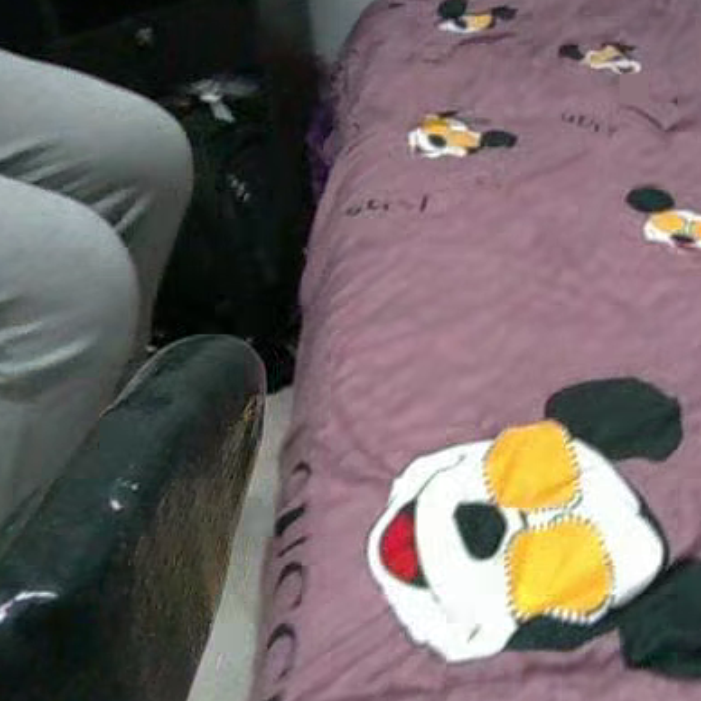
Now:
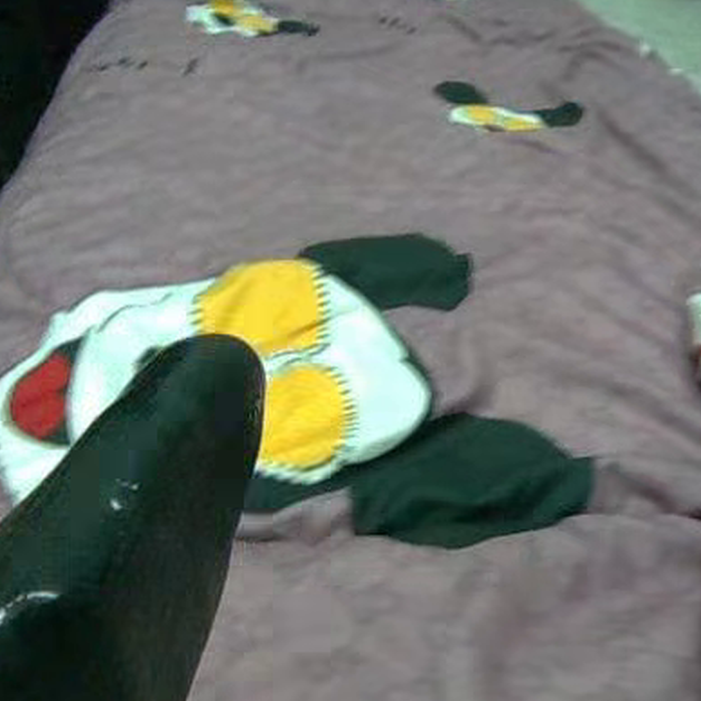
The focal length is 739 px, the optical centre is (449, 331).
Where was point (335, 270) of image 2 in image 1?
[578, 432]
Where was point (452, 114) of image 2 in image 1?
[645, 229]
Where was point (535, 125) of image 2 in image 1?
out of view
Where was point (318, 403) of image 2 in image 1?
[584, 554]
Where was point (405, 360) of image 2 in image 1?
[641, 513]
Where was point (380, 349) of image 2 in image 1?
[621, 502]
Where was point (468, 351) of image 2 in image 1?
[688, 500]
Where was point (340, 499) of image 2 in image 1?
[613, 639]
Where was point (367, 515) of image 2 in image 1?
[633, 653]
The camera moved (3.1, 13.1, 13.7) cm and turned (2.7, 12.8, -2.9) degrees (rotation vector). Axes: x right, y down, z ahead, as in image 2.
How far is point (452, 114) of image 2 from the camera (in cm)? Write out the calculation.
Same point in image 1: (645, 229)
Lens distortion: small
Without the rotation = (645, 229) rotated by (-2.7, -12.8, 2.9) degrees = (479, 273)
Parallax in y = 273 - 114 = 159 px
Pixels from centre = 273 - 331 = -58 px
Depth = (focal length * move down - pixels from centre * move ahead) / parallax = (739 * 13.1 - (-58) * 13.7) / 159 = (9680.9 - (-794.6)) / 159 = 10475.5 / 159 = 65.9 cm
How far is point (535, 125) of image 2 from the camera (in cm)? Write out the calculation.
Same point in image 1: out of view, so can't triangulate
Depth by eye ~ 67.6 cm
